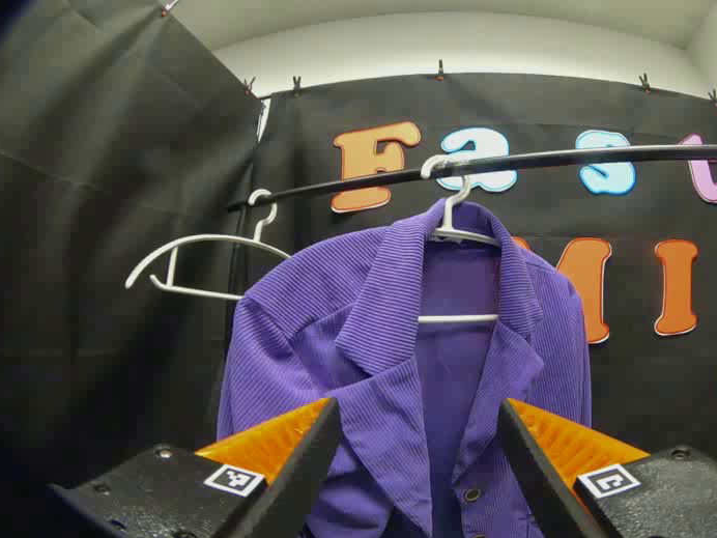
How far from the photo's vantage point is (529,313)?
0.971ft

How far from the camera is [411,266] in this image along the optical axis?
0.28 meters

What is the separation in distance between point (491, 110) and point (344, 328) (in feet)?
3.06

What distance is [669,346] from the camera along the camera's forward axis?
0.57 meters

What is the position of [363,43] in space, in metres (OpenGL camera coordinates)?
(-0.058, 1.659, -1.703)

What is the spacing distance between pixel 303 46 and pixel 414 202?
188.1cm

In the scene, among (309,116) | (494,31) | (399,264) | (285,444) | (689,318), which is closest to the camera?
(285,444)

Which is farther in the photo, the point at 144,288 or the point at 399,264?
the point at 144,288

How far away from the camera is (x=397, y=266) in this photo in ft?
0.93

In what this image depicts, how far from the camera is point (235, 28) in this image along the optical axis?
1.76 m

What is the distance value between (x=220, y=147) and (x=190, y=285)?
0.49m

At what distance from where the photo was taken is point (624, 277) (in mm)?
648

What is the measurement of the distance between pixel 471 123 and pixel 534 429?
38.65 inches

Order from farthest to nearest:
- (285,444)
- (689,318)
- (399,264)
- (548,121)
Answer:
(548,121) → (689,318) → (399,264) → (285,444)

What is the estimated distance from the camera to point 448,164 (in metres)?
0.33

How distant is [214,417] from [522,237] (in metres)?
1.00

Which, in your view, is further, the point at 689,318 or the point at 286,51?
the point at 286,51

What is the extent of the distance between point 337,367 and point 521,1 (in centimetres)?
241.2

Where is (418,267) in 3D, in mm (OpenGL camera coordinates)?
(50, 1, -277)

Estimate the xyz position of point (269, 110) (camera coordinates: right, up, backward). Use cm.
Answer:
(-37.7, 68.3, -113.2)

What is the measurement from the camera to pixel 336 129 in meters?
1.00

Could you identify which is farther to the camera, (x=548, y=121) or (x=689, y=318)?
(x=548, y=121)

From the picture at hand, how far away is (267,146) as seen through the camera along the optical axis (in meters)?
1.09
